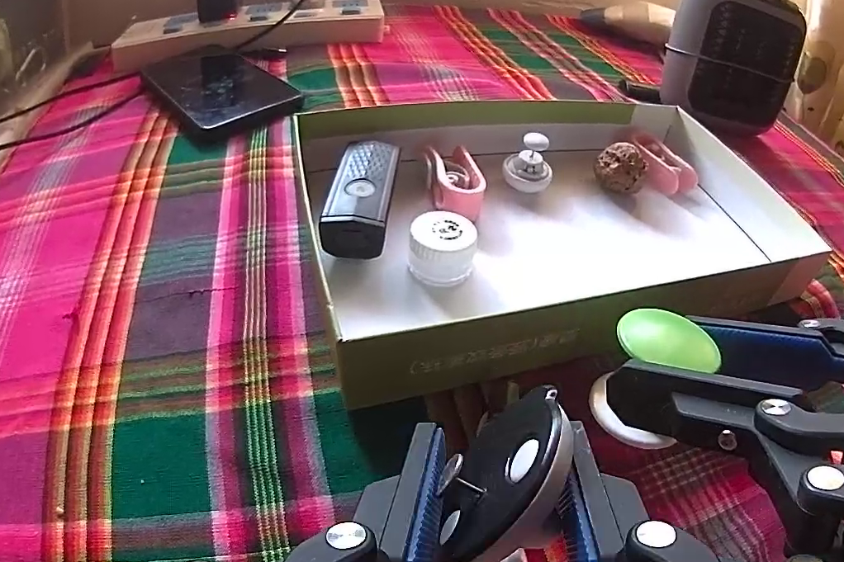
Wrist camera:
Checking: how far is the phone at 220,96 from my camera right now? Tell me briefly.
The depth of the phone at 220,96 is 27.9 cm.
Please check if the white cap at 440,259's width goes beyond 5 cm. True or false?
false
Please tell me the depth of the power strip as seen from the camera. Tell me briefly.
The camera is separated from the power strip by 37.8 cm.
What's the camera's distance to the white cap at 440,259? Tell me briefly.
Relative to the camera, the white cap at 440,259 sits at a depth of 19.5 cm.
